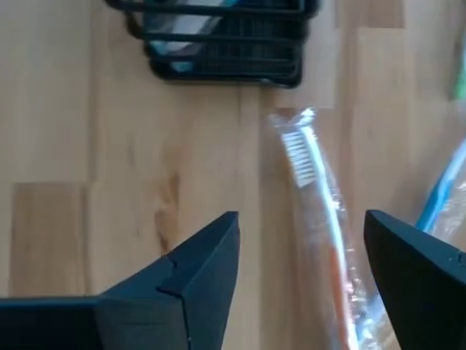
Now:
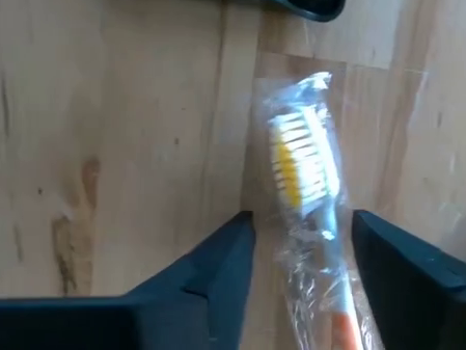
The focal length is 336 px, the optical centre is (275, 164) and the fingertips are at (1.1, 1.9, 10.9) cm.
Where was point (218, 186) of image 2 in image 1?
[247, 180]
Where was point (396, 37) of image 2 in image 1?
[335, 92]
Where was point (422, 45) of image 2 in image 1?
[351, 94]
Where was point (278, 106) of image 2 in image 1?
[284, 129]
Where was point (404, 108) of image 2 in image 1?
[346, 128]
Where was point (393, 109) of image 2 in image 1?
[341, 128]
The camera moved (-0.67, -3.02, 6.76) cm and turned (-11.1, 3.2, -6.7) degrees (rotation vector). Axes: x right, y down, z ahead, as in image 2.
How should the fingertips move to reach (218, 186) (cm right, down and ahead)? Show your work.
In image 1: (247, 180)
Lens distortion: small
Without the rotation = (247, 180) rotated by (11.1, -3.2, 6.7) degrees = (230, 110)
Shift in y = 110 − 186 = -76 px
Pixels from centre = 110 − 164 = -54 px
Depth = (focal length × move down − pixels from centre × move ahead) ÷ shift = (336 × (-3.02) − (-54) × 6.76) ÷ (-76) = (-1014.72 − (-365.04)) ÷ (-76) = -649.68 ÷ (-76) = 8.5 cm
Right of the camera = (x − centre x) × depth ÷ focal length = (218 − 275) × 8.5 ÷ 336 = -1.4 cm
Down from the camera = (y − centre y) × depth ÷ focal length = (186 − 164) × 8.5 ÷ 336 = 0.6 cm
From the fingertips = (right, down, depth) − fingertips = (-1.4, 0.6, 8.5) − (1.1, 1.9, 10.9) = (-2.5, -1.3, -2.4) cm
Is that point where the fingertips would close? no
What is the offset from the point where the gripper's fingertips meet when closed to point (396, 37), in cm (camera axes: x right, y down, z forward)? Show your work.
In image 1: (335, 92)
Lens distortion: small
Without the rotation = (335, 92) rotated by (11.1, -3.2, 6.7) degrees = (331, 28)
Shift in x = 331 − 396 = -65 px
Pixels from centre = 331 − 275 = 56 px
Depth = (focal length × move right − pixels from centre × move ahead) ÷ shift = (336 × (-0.67) − 56 × 6.76) ÷ (-65) = (-225.12 − 378.56) ÷ (-65) = -603.68 ÷ (-65) = 9.3 cm
Right of the camera = (x − centre x) × depth ÷ focal length = (396 − 275) × 9.3 ÷ 336 = 3.3 cm
Down from the camera = (y − centre y) × depth ÷ focal length = (37 − 164) × 9.3 ÷ 336 = -3.5 cm
From the fingertips = (right, down, depth) − fingertips = (3.3, -3.5, 9.3) − (1.1, 1.9, 10.9) = (2.2, -5.4, -1.6) cm
Is that point where the fingertips would close? no
